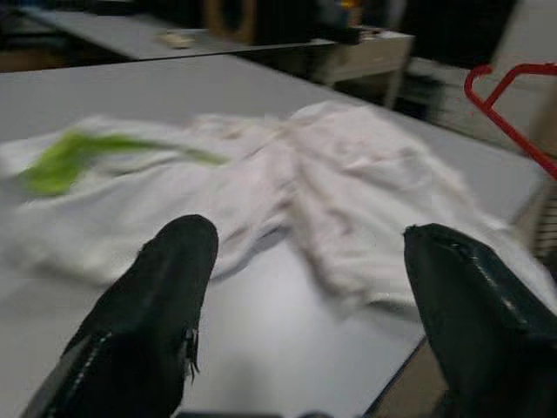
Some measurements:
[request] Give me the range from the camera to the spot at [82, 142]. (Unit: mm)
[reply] 279 mm
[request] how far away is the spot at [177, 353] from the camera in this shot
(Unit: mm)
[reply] 67 mm
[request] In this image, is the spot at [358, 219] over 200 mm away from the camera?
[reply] yes
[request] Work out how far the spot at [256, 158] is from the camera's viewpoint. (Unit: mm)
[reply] 355 mm
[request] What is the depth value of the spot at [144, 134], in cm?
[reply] 29.2 cm
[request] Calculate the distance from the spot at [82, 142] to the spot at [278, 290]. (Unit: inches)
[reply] 7.8 in
